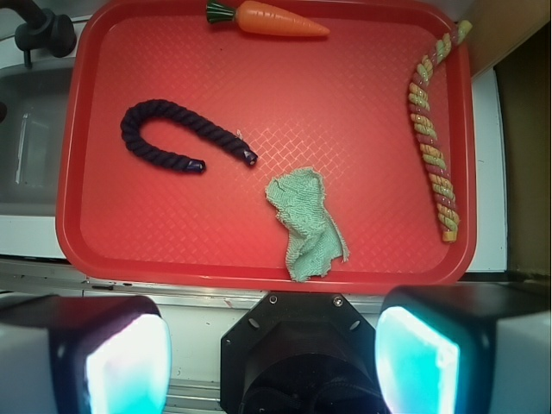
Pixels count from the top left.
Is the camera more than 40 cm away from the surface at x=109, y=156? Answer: No
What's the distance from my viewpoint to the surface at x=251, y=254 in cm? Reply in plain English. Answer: Judging by eye, the surface at x=251, y=254 is 28.4 cm from the camera.
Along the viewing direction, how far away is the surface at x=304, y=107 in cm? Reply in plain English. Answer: The camera is separated from the surface at x=304, y=107 by 29.4 cm.
